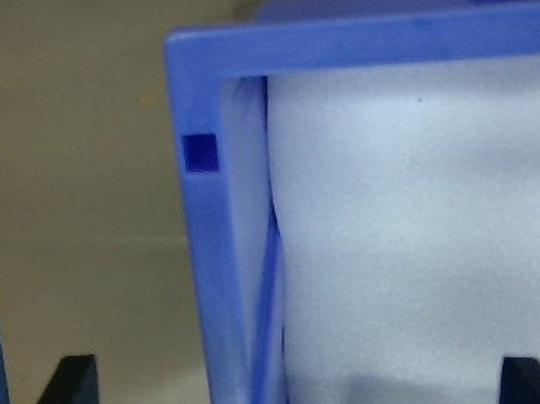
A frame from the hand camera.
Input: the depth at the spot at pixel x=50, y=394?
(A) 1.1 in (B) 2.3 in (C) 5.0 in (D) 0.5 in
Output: C
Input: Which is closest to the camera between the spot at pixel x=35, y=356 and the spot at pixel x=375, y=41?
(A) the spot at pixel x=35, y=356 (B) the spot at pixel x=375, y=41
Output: B
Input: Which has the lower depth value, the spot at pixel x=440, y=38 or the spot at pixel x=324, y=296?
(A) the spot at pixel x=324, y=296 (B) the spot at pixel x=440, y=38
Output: B
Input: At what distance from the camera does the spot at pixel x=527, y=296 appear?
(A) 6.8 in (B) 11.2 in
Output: B
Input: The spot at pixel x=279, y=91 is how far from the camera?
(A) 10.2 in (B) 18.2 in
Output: A
